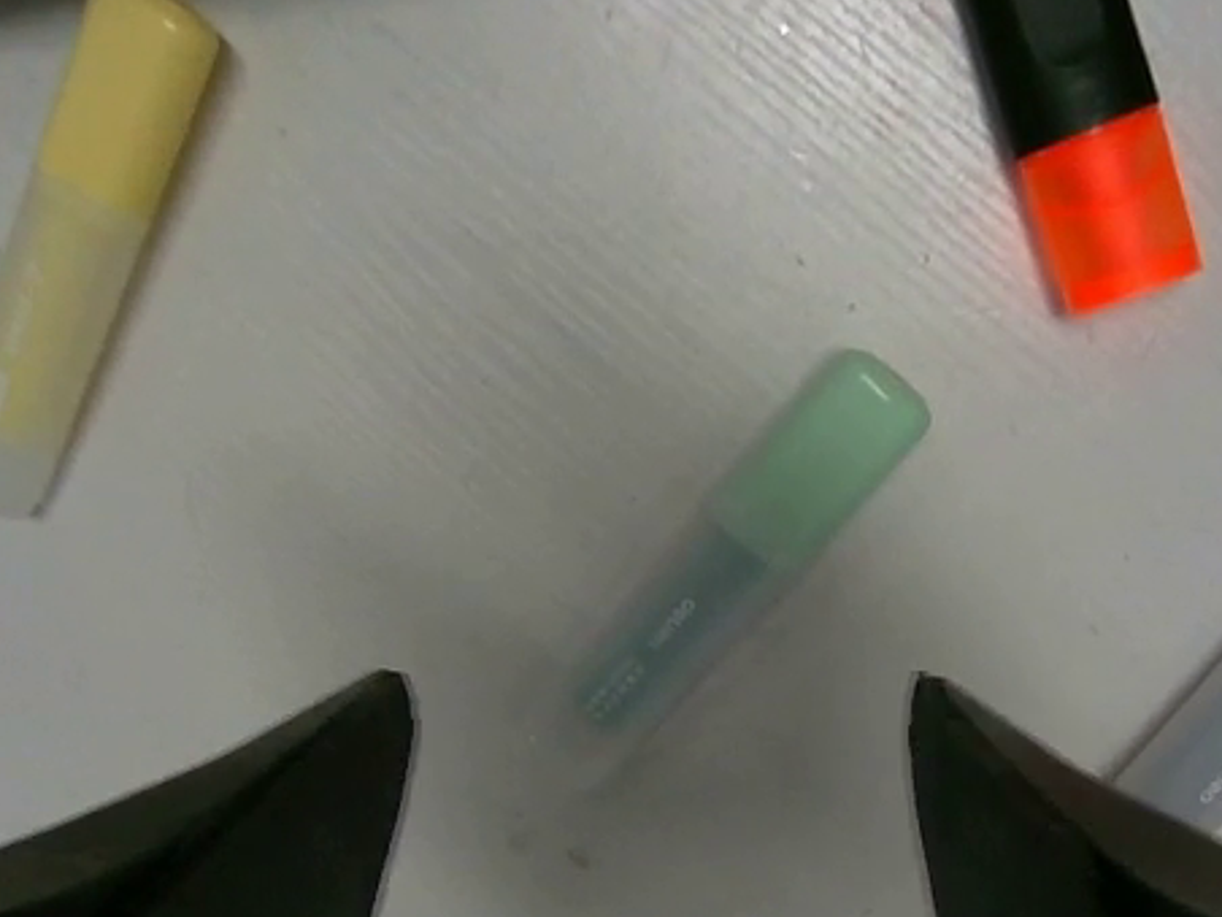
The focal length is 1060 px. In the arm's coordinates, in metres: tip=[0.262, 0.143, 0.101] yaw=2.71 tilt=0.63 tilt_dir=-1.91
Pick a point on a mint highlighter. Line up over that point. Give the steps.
Mint highlighter: at (766, 523)
Where the gripper would land: (701, 562)
Offset right in the image ≈ 0.014 m
Offset up in the image ≈ 0.009 m
Image right, in the arm's axes = (cos(yaw), sin(yaw)) = (cos(2.71), sin(2.71)) = (-0.908, 0.418)
Image up, in the arm's axes = (-sin(yaw), cos(yaw)) = (-0.418, -0.908)
Move = offset right × image right + offset up × image up = 0.014 × (-0.908, 0.418) + 0.009 × (-0.418, -0.908) = (-0.016, -0.002) m
Goal = tip + move = (0.262, 0.143) + (-0.016, -0.002) = (0.246, 0.141) m
Length of the move = √((-0.016)² + (-0.002)²) = 0.016 m
Already lined up (within 0.02 m)? 0.016 < 0.02, so yes
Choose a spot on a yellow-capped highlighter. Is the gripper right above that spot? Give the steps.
Yellow-capped highlighter: at (147, 50)
Where the gripper would land: (701, 562)
Offset right in the image ≈ -0.106 m
Offset up in the image ≈ 0.100 m
Image right, in the arm's axes = (cos(yaw), sin(yaw)) = (cos(2.71), sin(2.71)) = (-0.908, 0.418)
Image up, in the arm's axes = (-sin(yaw), cos(yaw)) = (-0.418, -0.908)
Move = offset right × image right + offset up × image up = -0.106 × (-0.908, 0.418) + 0.100 × (-0.418, -0.908) = (0.054, -0.135) m
Goal = tip + move = (0.262, 0.143) + (0.054, -0.135) = (0.316, 0.008) m
Length of the move = √(0.054² + (-0.135)²) = 0.145 m
Lined up (within 0.02 m)? 0.145 ≥ 0.02, so no
